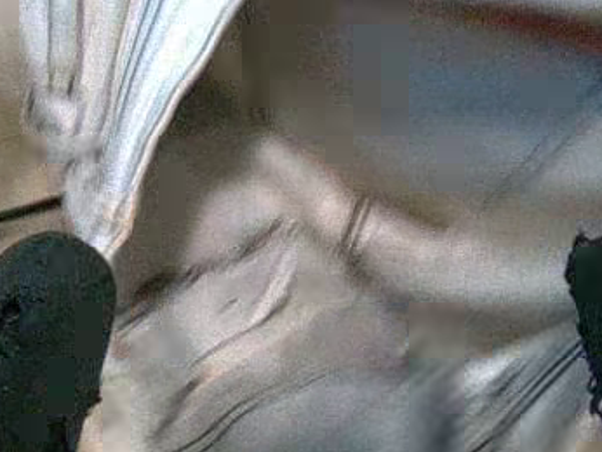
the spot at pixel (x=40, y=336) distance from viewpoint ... 0.077m
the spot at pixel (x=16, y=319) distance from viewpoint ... 0.076m
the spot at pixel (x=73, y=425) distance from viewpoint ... 0.078m
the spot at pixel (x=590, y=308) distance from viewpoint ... 0.099m
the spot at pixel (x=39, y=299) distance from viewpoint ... 0.081m
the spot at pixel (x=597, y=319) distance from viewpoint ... 0.098m
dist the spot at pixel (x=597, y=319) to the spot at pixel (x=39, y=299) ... 0.073m
